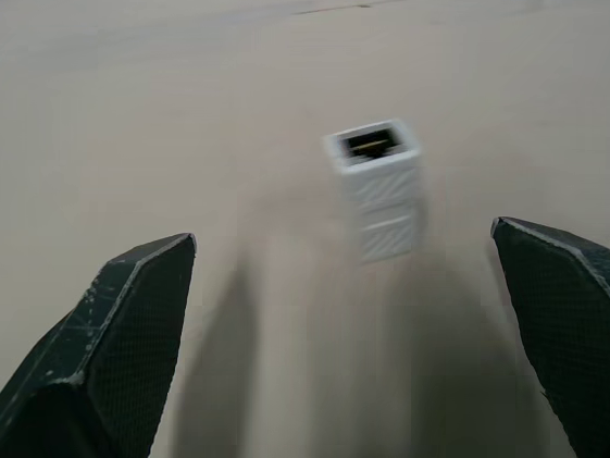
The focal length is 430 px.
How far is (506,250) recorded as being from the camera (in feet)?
0.299

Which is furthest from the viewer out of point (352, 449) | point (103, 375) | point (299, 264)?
point (299, 264)

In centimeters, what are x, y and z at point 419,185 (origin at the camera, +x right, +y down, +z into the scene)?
(2.7, -1.1, 10.3)

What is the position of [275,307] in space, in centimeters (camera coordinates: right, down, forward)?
(-0.8, 2.0, 11.2)

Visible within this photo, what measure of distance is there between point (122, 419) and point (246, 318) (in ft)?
0.162

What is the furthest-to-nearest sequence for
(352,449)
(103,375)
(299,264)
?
(299,264) > (352,449) > (103,375)

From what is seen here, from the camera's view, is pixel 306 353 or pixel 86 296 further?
pixel 306 353

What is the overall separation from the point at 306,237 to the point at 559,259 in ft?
0.224

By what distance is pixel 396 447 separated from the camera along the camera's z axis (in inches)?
3.37

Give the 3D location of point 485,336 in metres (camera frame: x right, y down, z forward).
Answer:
(0.041, 0.024, 0.097)

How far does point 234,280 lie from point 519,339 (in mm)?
72

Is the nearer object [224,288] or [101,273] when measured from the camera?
[101,273]

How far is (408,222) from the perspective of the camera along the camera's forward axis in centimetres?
11.0

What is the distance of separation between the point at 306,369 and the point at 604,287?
6.2 cm

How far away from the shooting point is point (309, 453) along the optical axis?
88mm

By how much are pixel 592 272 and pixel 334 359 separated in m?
0.056

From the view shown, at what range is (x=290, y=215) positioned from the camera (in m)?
0.131

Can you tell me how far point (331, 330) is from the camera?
106 millimetres

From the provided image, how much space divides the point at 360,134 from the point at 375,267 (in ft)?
0.117

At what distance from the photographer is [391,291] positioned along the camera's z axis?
0.111 meters

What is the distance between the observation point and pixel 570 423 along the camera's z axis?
0.072 metres

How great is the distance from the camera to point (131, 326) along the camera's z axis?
0.066 m

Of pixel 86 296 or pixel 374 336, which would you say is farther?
pixel 374 336
